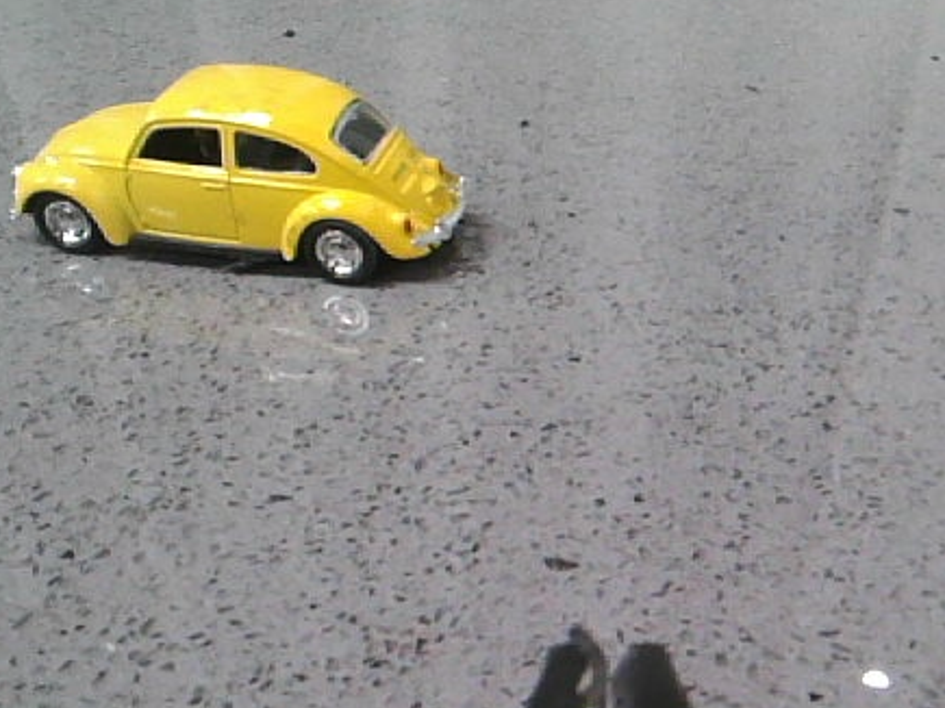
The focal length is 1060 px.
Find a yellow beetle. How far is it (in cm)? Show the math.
Location: (255, 157)
Edge pixels: (49, 144), (461, 192)
Size in pixels = √((461 - 49)² + (192 - 144)²) = 415 px
Physical size ≈ 10.1 cm
Distance = focal length · physical size / size in pixels = 1060 · 10.1 / 415 = 25.8 cm
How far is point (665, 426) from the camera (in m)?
0.224
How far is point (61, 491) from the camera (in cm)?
19.9
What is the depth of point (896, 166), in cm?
33.9
